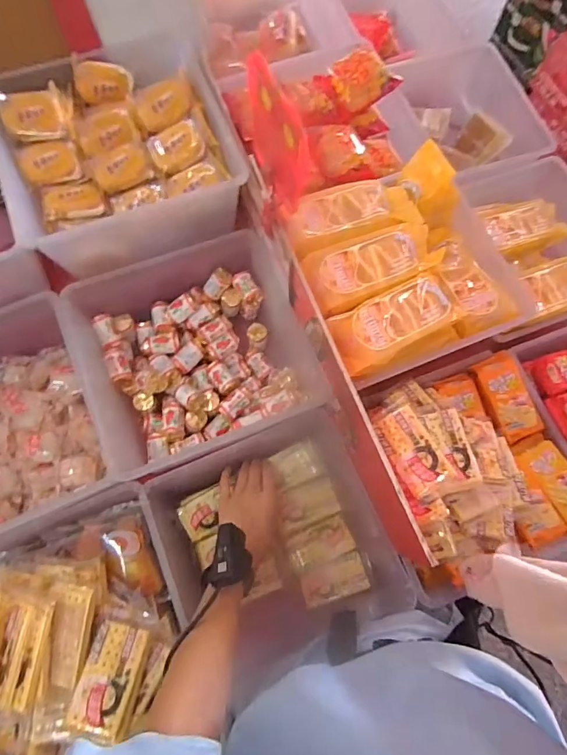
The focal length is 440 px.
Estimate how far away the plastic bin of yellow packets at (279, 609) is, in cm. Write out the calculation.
Opposite edges: (193, 460), (291, 668)
Real size ≈ 34.0 cm
Apparent size = √((291 - 193)² + (668 - 460)²) = 230 px
Depth = focal length · real size / apparent size = 440 · 34.0 / 230 = 65.0 cm
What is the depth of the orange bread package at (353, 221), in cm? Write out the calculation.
Opposite edges: (286, 231), (409, 195)
Real size ≈ 18.3 cm
Apparent size = √((409 - 286)² + (231 - 195)²) = 128 px
Depth = focal length · real size / apparent size = 440 · 18.3 / 128 = 62.9 cm
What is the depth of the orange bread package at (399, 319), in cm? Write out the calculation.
Opposite edges: (338, 351), (449, 298)
Real size ≈ 15.9 cm
Apparent size = √((449 - 338)² + (351 - 298)²) = 123 px
Depth = focal length · real size / apparent size = 440 · 15.9 / 123 = 56.9 cm
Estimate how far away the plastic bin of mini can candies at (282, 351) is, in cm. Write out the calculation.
Opposite edges: (88, 401), (305, 332)
Real size ≈ 33.9 cm
Apparent size = √((305 - 88)² + (401 - 332)²) = 228 px
Depth = focal length · real size / apparent size = 440 · 33.9 / 228 = 65.4 cm
